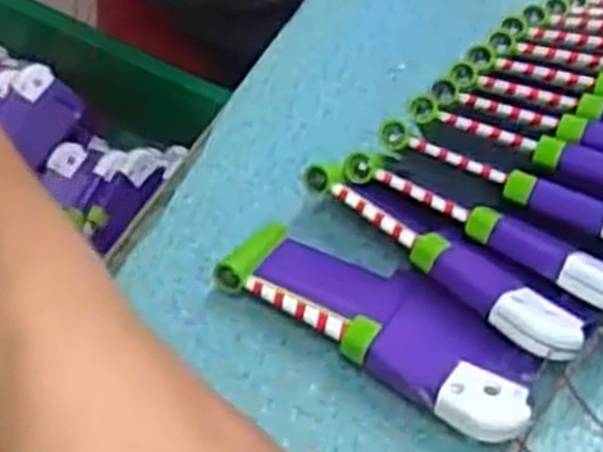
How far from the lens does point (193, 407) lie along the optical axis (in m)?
0.230

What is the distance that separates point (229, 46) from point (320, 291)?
1.746 feet

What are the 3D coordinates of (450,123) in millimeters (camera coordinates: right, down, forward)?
(59, -41, 393)

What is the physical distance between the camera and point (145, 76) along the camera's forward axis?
2.736ft

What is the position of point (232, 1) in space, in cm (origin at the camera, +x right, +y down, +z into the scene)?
(-5.5, -17.7, 78.7)

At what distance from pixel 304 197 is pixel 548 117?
0.103 m

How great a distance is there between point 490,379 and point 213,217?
13.4 cm

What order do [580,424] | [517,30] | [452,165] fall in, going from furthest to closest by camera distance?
[517,30], [452,165], [580,424]

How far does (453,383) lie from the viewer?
326mm

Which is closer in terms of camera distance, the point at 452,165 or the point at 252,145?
the point at 452,165

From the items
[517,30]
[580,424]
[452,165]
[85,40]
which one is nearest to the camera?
[580,424]

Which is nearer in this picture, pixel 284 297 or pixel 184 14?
pixel 284 297

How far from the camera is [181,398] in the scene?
230 mm

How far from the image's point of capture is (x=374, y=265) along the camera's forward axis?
14.88 inches

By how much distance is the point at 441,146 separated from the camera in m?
0.385

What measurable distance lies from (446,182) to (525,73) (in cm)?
7.0

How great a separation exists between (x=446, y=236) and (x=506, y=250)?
0.023 m

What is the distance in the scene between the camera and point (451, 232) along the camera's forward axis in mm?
363

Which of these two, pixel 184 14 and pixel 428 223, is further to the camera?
pixel 184 14

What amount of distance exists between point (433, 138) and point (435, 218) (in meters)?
0.038

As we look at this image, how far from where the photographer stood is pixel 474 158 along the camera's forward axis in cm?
38.0

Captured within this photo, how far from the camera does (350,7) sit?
49.7cm

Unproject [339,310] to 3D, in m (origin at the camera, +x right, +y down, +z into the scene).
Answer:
(0.014, 0.029, 0.355)
